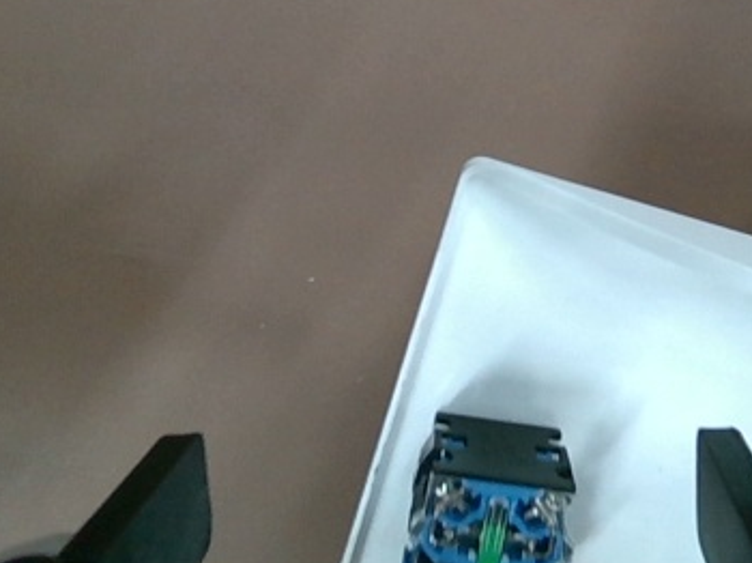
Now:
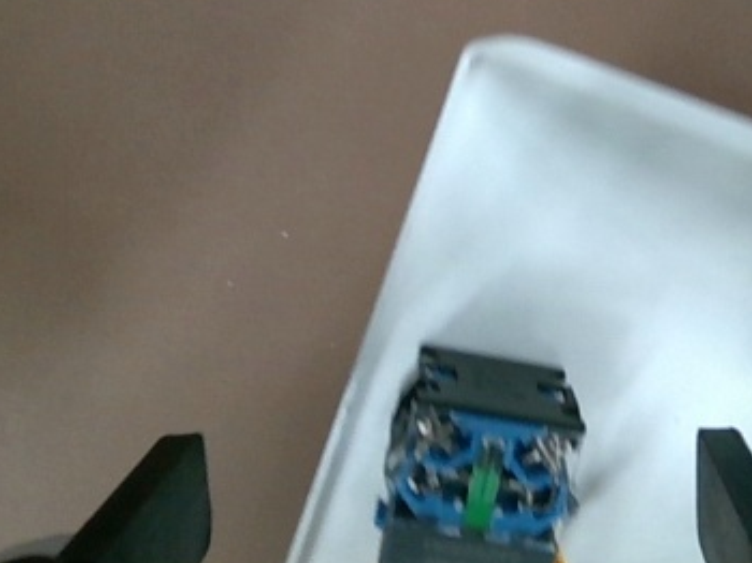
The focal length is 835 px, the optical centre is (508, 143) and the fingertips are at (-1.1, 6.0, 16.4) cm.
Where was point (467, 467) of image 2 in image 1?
[478, 523]
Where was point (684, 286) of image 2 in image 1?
[662, 355]
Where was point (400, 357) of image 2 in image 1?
[419, 424]
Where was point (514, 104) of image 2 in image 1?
[510, 213]
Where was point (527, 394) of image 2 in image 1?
[527, 457]
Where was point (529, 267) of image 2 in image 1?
[528, 344]
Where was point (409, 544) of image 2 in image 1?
out of view
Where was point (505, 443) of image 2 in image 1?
[509, 502]
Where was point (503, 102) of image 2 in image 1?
[500, 211]
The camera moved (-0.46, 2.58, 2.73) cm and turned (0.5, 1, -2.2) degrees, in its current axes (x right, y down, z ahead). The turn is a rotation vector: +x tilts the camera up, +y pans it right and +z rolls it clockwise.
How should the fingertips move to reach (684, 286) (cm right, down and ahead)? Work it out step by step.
In image 1: (662, 355)
Lens distortion: small
Without the rotation = (662, 355) rotated by (-0.5, -1, 2.2) degrees = (639, 368)
Parallax in y = 368 - 286 = 82 px
Pixels from centre = 368 - 143 = 225 px
Depth = (focal length * move down - pixels from centre * move ahead) / parallax = (835 * 2.58 - 225 * 2.73) / 82 = (2154.3 - 614.25) / 82 = 1540.05 / 82 = 18.8 cm
Right of the camera = (x - centre x) * depth / focal length = (684 - 508) * 18.8 / 835 = 4.0 cm
Down from the camera = (y - centre y) * depth / focal length = (286 - 143) * 18.8 / 835 = 3.2 cm
From the fingertips = (right, down, depth) - fingertips = (4.0, 3.2, 18.8) - (-1.1, 6.0, 16.4) = (5.1, -2.8, 2.4) cm
Between the fingers? no
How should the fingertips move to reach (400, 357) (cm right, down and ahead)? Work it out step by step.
In image 1: (419, 424)
Lens distortion: small
Without the rotation = (419, 424) rotated by (-0.5, -1, 2.2) degrees = (393, 429)
Parallax in y = 429 - 357 = 72 px
Pixels from centre = 429 - 143 = 286 px
Depth = (focal length * move down - pixels from centre * move ahead) / parallax = (835 * 2.58 - 286 * 2.73) / 72 = (2154.3 - 780.78) / 72 = 1373.52 / 72 = 19.1 cm
Right of the camera = (x - centre x) * depth / focal length = (400 - 508) * 19.1 / 835 = -2.5 cm
Down from the camera = (y - centre y) * depth / focal length = (357 - 143) * 19.1 / 835 = 4.9 cm
From the fingertips = (right, down, depth) - fingertips = (-2.5, 4.9, 19.1) - (-1.1, 6.0, 16.4) = (-1.4, -1.1, 2.7) cm
Between the fingers? no
